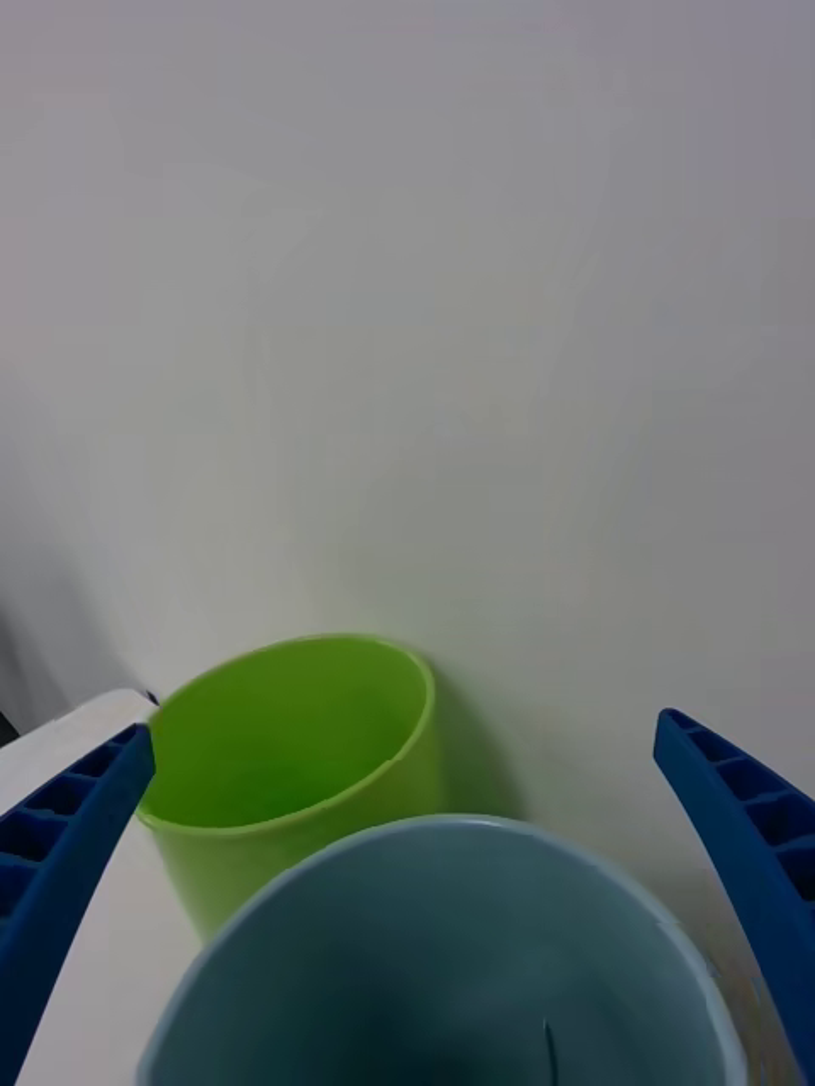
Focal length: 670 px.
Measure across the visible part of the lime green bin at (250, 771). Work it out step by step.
Actual size: about 14.6 cm
Edges: (155, 832), (433, 682)
Apparent size = sqrt((433 - 155)^2 + (832 - 682)^2) = 316 px
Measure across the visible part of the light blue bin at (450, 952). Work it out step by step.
Actual size: about 15.5 cm
Edges: (206, 951), (695, 951)
Apparent size = 695 - 206 = 489 px
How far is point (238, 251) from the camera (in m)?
0.345
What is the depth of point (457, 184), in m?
0.239
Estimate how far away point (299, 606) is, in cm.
46.0
